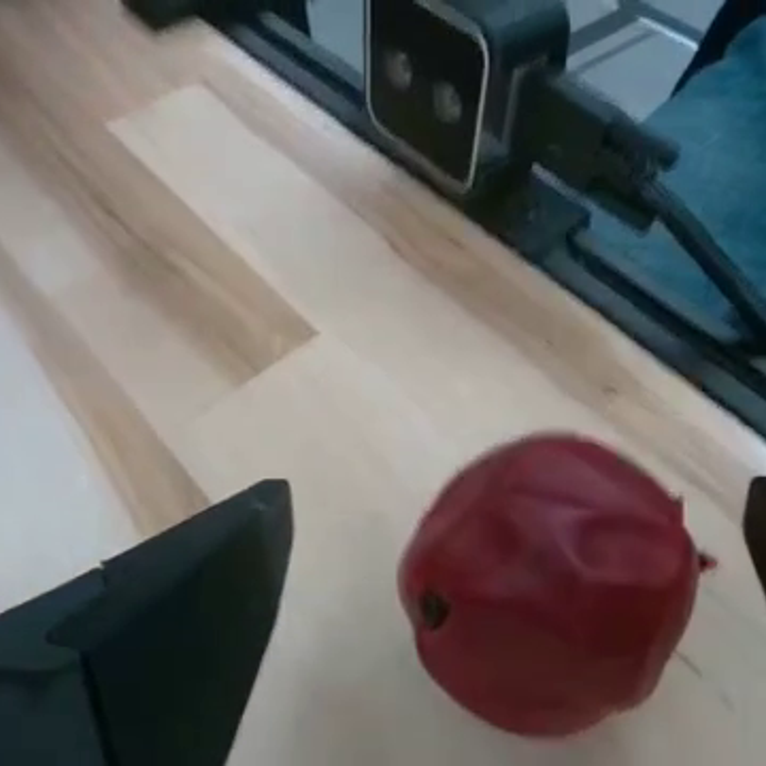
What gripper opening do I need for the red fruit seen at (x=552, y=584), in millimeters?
Somewhere near 42 mm.

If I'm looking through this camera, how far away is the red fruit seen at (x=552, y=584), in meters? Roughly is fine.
It's about 0.10 m away.

